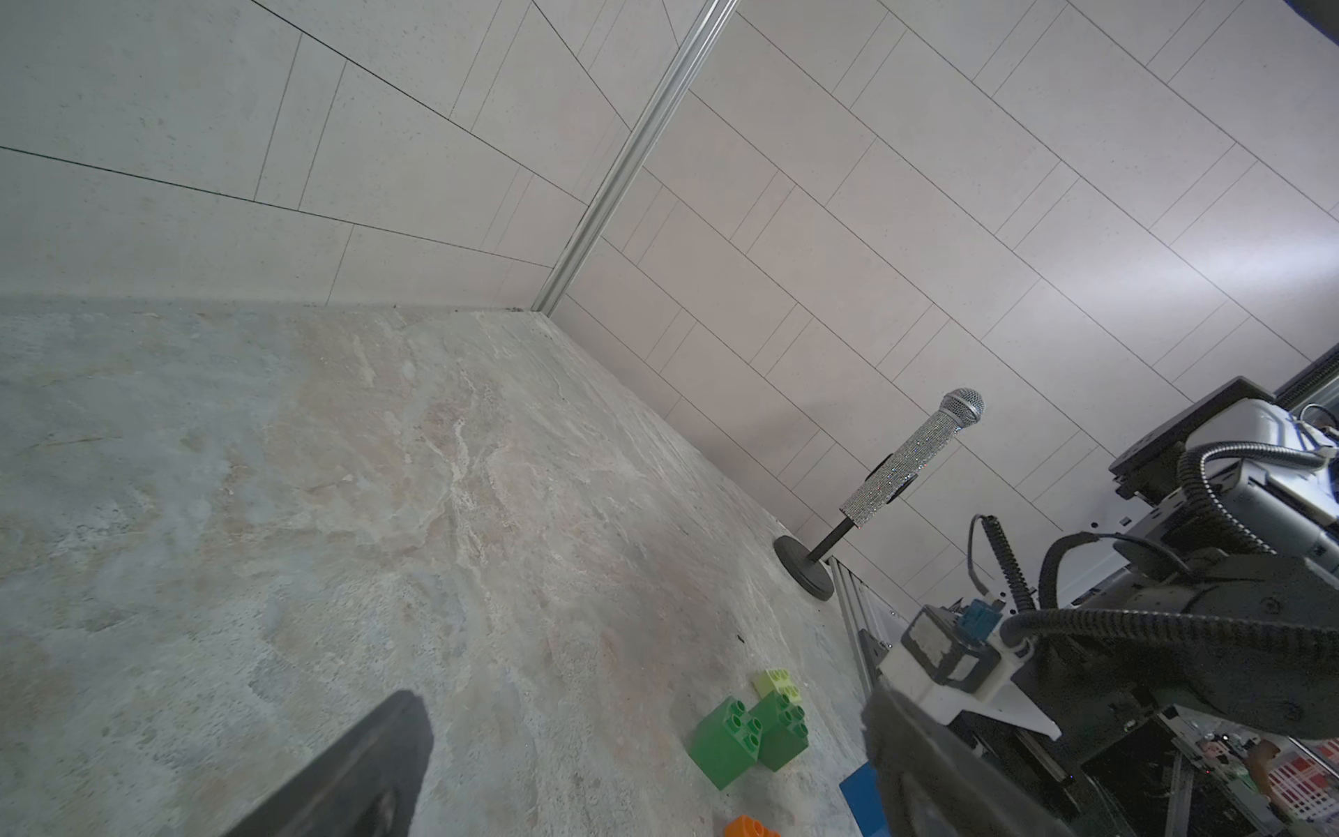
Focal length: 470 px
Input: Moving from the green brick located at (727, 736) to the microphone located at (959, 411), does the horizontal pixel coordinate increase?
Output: yes
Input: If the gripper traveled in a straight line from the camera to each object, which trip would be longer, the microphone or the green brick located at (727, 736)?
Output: the microphone
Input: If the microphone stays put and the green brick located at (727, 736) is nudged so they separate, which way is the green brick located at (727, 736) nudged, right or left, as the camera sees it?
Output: left
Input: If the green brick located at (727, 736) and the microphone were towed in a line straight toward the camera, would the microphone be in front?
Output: no
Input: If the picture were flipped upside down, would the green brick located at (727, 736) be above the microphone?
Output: yes
